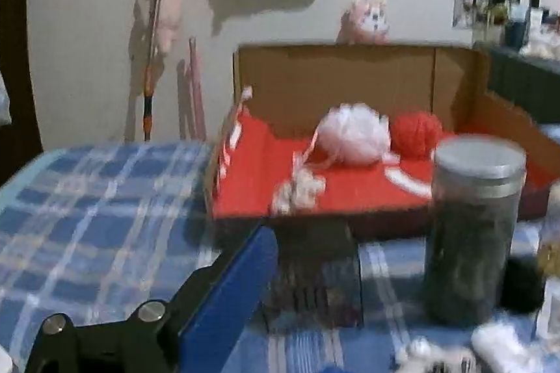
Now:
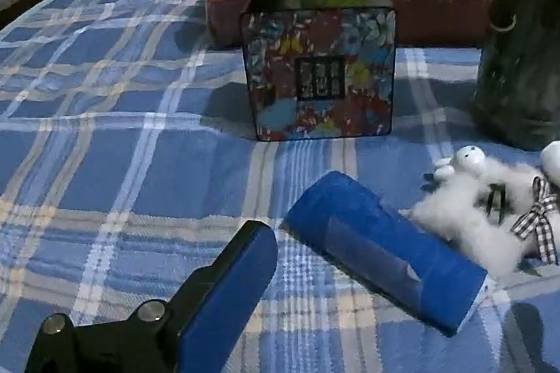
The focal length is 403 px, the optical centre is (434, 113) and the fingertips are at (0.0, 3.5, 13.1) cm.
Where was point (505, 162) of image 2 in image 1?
[444, 347]
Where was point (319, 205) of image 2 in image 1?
out of view
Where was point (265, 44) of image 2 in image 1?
[270, 279]
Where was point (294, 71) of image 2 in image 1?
[292, 296]
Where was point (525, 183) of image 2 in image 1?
[457, 362]
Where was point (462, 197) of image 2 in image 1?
out of view
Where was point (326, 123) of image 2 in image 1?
[317, 324]
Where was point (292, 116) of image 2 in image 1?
[293, 321]
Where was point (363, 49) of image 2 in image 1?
[339, 282]
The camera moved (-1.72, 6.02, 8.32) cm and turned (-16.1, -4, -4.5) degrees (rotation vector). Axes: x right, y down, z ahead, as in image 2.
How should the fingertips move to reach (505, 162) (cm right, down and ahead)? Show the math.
Match in image 1: (444, 347)
Lens distortion: too large to triangulate
Estimated depth ≈ 19.4 cm
Right of the camera = (x − centre x) × depth / focal length = (505 − 434) × 19.4 / 403 = 3.4 cm
Down from the camera = (y − centre y) × depth / focal length = (162 − 113) × 19.4 / 403 = 2.4 cm
From the fingertips = (right, down, depth) − fingertips = (3.4, 2.4, 19.4) − (0.0, 3.5, 13.1) = (3.4, -1.1, 6.3) cm
Is that point where the fingertips would close? no
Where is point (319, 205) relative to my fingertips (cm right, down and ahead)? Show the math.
Match in image 1: out of view, so can't triangulate
Estimated depth ≈ 14.0 cm
Right of the camera ≈ -4.2 cm
Down from the camera ≈ 3.4 cm
From the fingertips = (right, down, depth) − fingertips = (-4.2, 3.4, 14.0) − (0.0, 3.5, 13.1) = (-4.2, -0.1, 0.9) cm
Is that point where the fingertips would close? maybe
